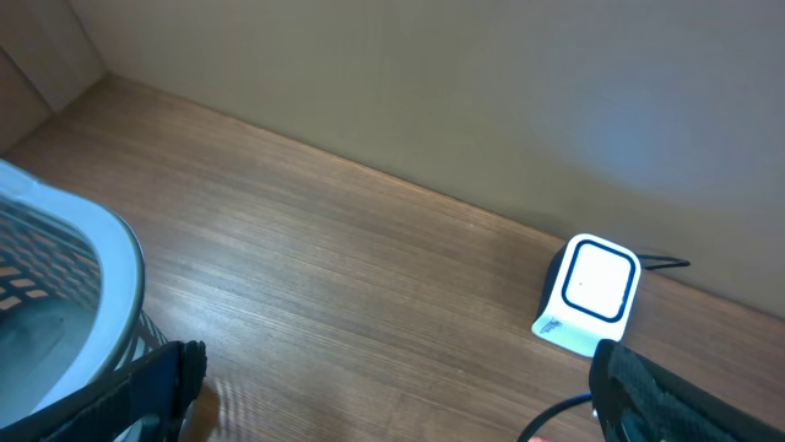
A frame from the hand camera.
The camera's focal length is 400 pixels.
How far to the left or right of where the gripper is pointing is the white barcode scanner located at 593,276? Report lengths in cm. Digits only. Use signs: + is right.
+23.4
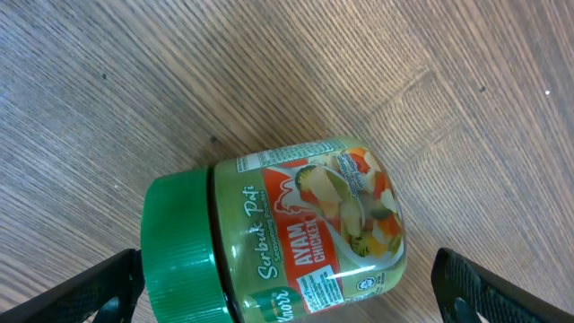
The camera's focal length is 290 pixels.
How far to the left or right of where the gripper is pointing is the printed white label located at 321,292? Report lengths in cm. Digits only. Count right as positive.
+1.1
